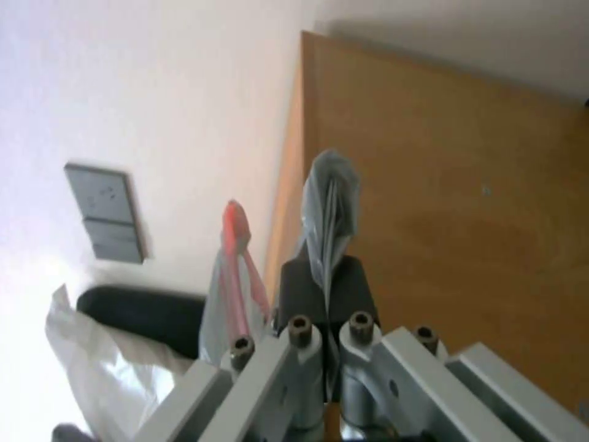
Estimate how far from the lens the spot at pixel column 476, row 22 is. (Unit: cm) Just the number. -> 34.1
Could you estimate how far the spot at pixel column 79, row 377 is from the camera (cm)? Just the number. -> 58.0
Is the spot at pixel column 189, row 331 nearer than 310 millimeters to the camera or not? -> No
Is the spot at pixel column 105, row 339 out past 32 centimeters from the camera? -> Yes
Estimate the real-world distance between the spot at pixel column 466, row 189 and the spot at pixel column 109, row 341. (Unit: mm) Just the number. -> 685
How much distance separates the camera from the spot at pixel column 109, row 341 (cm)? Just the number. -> 62.3
